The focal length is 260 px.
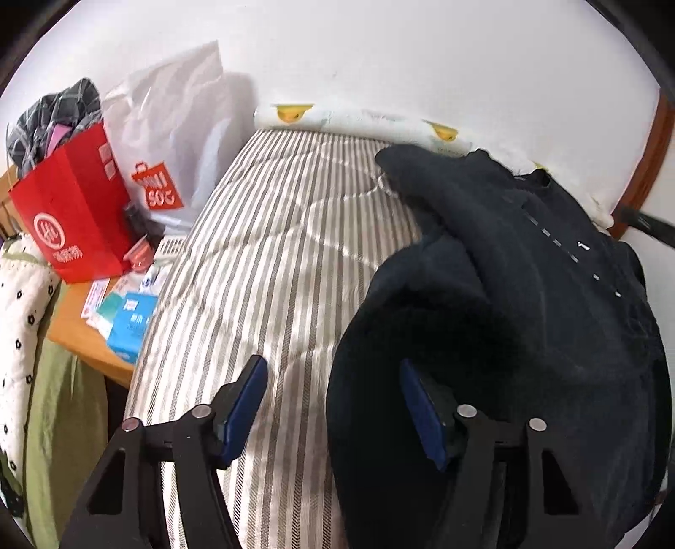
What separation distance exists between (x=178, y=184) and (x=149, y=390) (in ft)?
1.03

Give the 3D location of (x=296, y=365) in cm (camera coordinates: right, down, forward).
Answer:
(-2.1, 4.1, 14.5)

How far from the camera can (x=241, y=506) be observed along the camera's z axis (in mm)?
93

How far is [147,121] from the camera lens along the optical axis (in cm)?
22.3

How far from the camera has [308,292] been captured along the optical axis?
176mm

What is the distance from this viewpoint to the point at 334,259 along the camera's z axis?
0.645ft

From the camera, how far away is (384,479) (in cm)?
10.7

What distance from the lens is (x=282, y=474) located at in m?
0.11

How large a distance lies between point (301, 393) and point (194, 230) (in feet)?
0.55

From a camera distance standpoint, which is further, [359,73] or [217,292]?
[359,73]

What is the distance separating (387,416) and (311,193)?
0.679 ft

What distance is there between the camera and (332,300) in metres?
0.17

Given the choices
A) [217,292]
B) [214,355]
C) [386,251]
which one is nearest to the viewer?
[214,355]

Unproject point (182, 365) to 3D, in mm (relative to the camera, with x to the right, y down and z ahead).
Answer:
(-91, 43, 135)

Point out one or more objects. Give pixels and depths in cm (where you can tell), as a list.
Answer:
- wooden table (80, 325)
- striped bed (262, 253): 19.3 cm
- crinkled white plastic bag (168, 126): 24.8 cm
- smooth red paper bag (71, 210)

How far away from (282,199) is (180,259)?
0.11 meters

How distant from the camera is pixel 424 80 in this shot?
11.63 inches

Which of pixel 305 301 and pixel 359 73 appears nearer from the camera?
pixel 305 301
